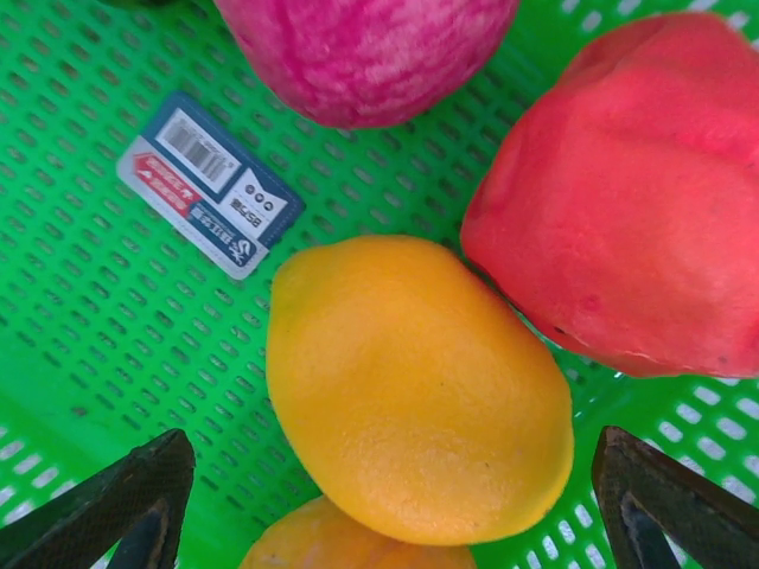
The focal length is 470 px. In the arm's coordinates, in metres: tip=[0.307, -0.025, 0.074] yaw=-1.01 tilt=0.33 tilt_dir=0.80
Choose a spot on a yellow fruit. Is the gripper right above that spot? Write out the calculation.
Yellow fruit: pixel (422, 406)
Where the gripper would land: (394, 452)
Error right in the picture ≈ 0.006 m
Error up in the picture ≈ 0.011 m
Picture right, in the arm's axes = (cos(yaw), sin(yaw)) = (cos(-1.01), sin(-1.01)) = (0.532, -0.847)
Picture up, in the arm's axes = (-sin(yaw), cos(yaw)) = (0.847, 0.532)
Move = error right × picture right + error up × picture up = 0.006 × (0.532, -0.847) + 0.011 × (0.847, 0.532) = (0.013, 0.001) m
Goal = tip + move = (0.307, -0.025) + (0.013, 0.001) = (0.320, -0.024) m
Length of the move = √(0.013² + 0.001²) = 0.013 m
Lined up (within 0.02 m)? 0.013 < 0.02, so yes
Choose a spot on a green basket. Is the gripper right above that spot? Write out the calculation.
Green basket: pixel (131, 340)
Where the gripper would land: (394, 452)
Error right in the picture ≈ -0.095 m
Error up in the picture ≈ 0.008 m
Picture right, in the arm's axes = (cos(yaw), sin(yaw)) = (cos(-1.01), sin(-1.01)) = (0.532, -0.847)
Picture up, in the arm's axes = (-sin(yaw), cos(yaw)) = (0.847, 0.532)
Move = error right × picture right + error up × picture up = -0.095 × (0.532, -0.847) + 0.008 × (0.847, 0.532) = (-0.044, 0.085) m
Goal = tip + move = (0.307, -0.025) + (-0.044, 0.085) = (0.263, 0.060) m
Length of the move = √((-0.044)² + 0.085²) = 0.096 m
Lined up (within 0.02 m)? 0.096 ≥ 0.02, so no
